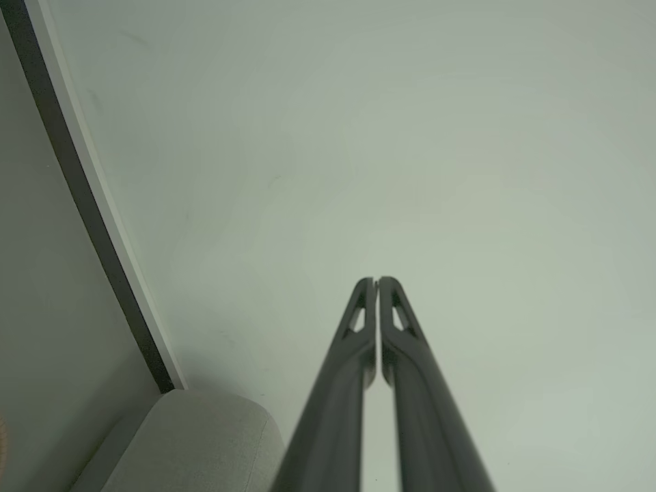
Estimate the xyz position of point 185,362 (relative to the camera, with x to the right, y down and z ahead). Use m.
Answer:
(-0.342, 0.281, 0.853)

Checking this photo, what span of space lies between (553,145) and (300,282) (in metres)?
0.498

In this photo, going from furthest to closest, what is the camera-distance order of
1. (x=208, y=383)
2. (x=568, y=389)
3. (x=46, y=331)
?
(x=208, y=383), (x=568, y=389), (x=46, y=331)

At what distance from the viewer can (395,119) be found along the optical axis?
1.594ft

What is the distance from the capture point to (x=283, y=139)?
52.8 centimetres

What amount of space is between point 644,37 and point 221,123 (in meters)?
0.604

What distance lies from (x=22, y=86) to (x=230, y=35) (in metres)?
0.303

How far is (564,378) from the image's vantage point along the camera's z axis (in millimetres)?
688

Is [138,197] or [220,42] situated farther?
[138,197]

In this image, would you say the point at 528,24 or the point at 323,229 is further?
the point at 323,229

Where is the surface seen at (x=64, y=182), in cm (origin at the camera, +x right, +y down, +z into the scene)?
(-42.2, -10.2, 56.9)

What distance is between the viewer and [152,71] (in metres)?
0.503

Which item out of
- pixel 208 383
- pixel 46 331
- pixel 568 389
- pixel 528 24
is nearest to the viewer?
pixel 528 24

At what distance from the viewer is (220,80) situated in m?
0.496

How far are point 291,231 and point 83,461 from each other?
0.549 metres

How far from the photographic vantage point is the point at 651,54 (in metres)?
0.377

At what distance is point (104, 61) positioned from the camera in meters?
0.505

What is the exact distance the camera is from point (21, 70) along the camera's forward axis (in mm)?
483

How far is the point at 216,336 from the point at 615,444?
1.019 metres

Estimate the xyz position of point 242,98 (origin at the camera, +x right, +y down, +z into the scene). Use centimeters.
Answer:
(-12.7, -21.9, 50.4)

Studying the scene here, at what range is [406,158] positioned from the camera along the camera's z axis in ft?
1.687

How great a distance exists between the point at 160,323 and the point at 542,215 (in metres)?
0.804

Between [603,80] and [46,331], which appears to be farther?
[46,331]
